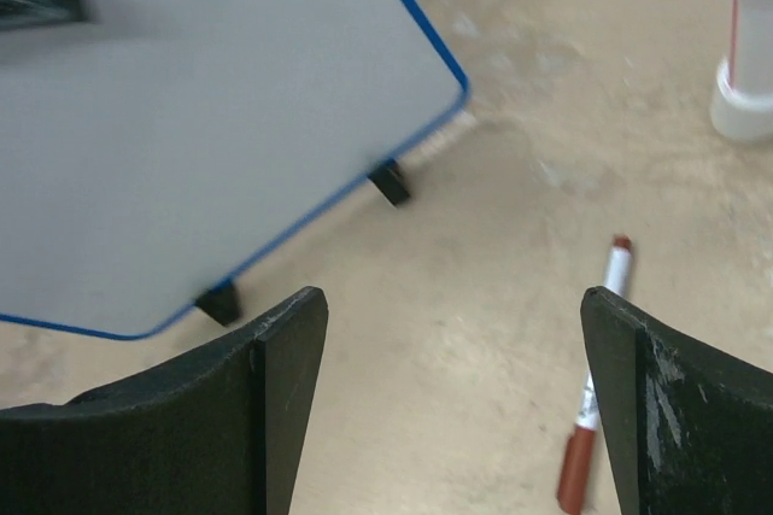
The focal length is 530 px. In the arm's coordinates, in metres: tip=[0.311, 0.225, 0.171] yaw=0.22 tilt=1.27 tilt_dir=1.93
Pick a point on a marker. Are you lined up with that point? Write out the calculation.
Marker: at (575, 467)
Where the gripper would land if lowered straight down: (571, 400)
Gap right in the image ≈ 0.000 m
Gap up in the image ≈ -0.033 m
Image right, in the arm's axes = (cos(yaw), sin(yaw)) = (cos(0.22), sin(0.22)) = (0.976, 0.218)
Image up, in the arm's axes = (-sin(yaw), cos(yaw)) = (-0.218, 0.976)
Move = gap right × image right + gap up × image up = 0.000 × (0.976, 0.218) + (-0.033) × (-0.218, 0.976) = (0.007, -0.032) m
Target = tip + move = (0.311, 0.225) + (0.007, -0.032) = (0.318, 0.193) m
Distance to move = √(0.007² + (-0.032)²) = 0.033 m
Lined up (within 0.02 m)? 0.033 ≥ 0.02, so no
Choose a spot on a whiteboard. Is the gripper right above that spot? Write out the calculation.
Whiteboard: at (249, 105)
Where the gripper would land if lowered straight down: (571, 400)
Gap right in the image ≈ -0.135 m
Gap up in the image ≈ 0.146 m
Image right, in the arm's axes = (cos(yaw), sin(yaw)) = (cos(0.22), sin(0.22)) = (0.976, 0.218)
Image up, in the arm's axes = (-sin(yaw), cos(yaw)) = (-0.218, 0.976)
Move = gap right × image right + gap up × image up = -0.135 × (0.976, 0.218) + 0.146 × (-0.218, 0.976) = (-0.164, 0.113) m
Target = tip + move = (0.311, 0.225) + (-0.164, 0.113) = (0.147, 0.338) m
Distance to move = √((-0.164)² + 0.113²) = 0.199 m
Lined up (within 0.02 m)? 0.199 ≥ 0.02, so no
